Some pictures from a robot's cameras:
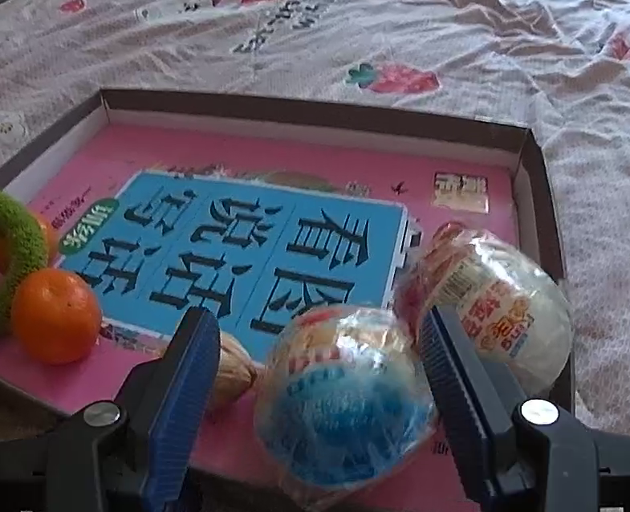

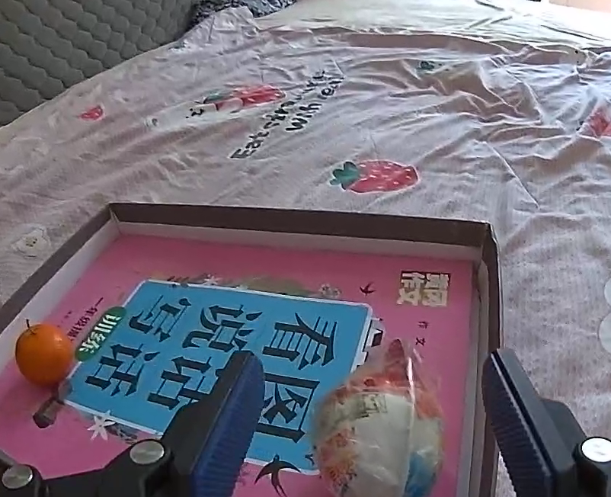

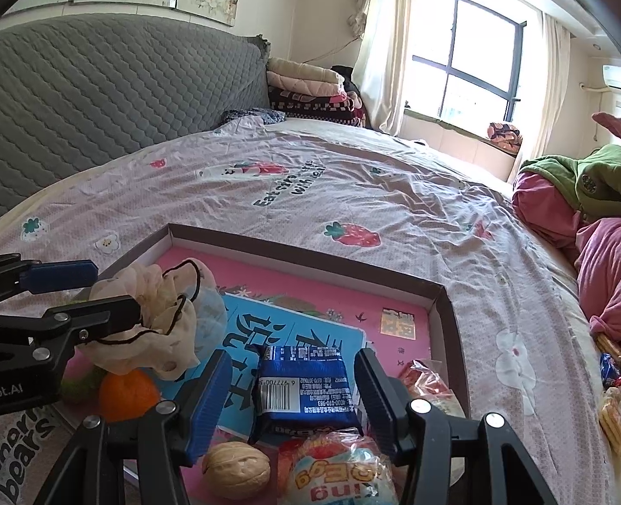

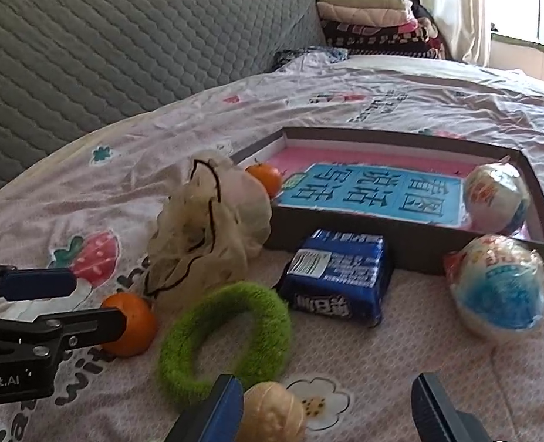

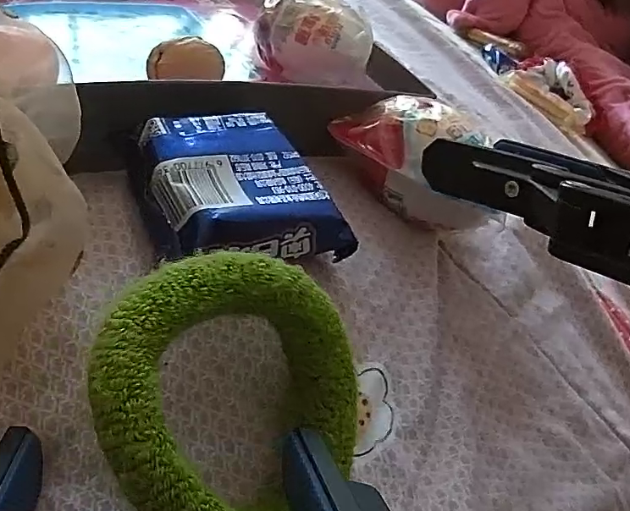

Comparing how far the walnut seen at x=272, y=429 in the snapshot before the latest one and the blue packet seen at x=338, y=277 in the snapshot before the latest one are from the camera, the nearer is the walnut.
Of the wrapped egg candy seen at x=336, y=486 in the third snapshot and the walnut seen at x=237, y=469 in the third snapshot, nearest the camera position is the wrapped egg candy.
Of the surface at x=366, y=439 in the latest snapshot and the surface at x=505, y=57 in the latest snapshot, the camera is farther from the surface at x=505, y=57 in the latest snapshot.
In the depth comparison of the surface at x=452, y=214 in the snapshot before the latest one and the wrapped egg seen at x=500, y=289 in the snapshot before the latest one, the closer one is the wrapped egg seen at x=500, y=289 in the snapshot before the latest one.
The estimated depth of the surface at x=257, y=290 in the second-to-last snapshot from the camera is 183mm.
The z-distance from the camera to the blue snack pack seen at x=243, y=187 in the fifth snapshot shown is 158mm.
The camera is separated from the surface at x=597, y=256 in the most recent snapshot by 122mm.
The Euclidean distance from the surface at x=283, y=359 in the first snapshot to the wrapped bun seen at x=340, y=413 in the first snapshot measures 24mm.
